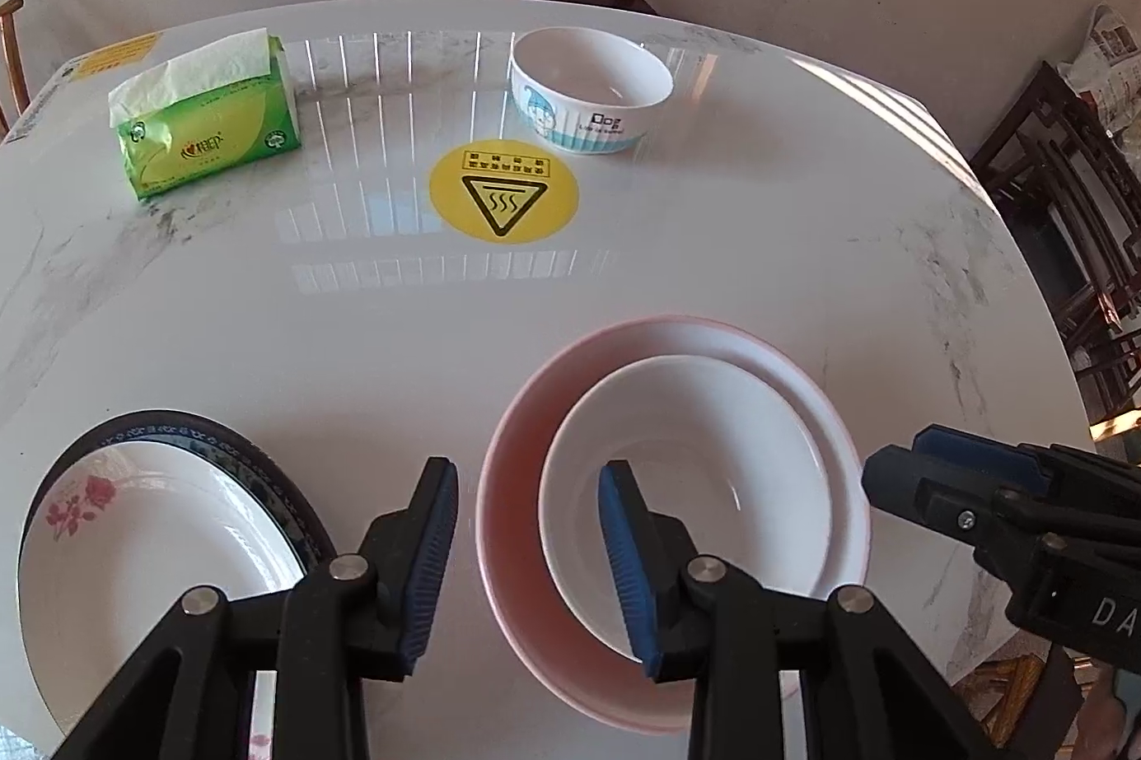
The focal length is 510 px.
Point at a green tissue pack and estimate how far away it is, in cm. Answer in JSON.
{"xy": [216, 108], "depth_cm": 26.1}
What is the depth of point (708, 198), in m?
0.344
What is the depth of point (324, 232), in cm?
28.7
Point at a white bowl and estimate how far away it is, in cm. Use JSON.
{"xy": [564, 70], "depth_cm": 34.7}
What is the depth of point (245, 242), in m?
0.278
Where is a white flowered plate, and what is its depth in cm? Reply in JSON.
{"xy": [138, 524], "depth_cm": 17.5}
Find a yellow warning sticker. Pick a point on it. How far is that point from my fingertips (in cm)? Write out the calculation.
Where the fingertips would meet: pixel (524, 468), depth ≈ 13.1 cm
Yellow warning sticker: pixel (495, 189), depth ≈ 31.9 cm
Ahead = object depth - fingertip depth = 31.9 - 13.1 = 18.8 cm
Right of the fingertips ≈ -1.9 cm
Down from the fingertips ≈ -13.1 cm
Straight-line distance = √(ahead² + right² + down²) = √(18.8² + (-1.9)² + (-13.1)²) = 23.0 cm
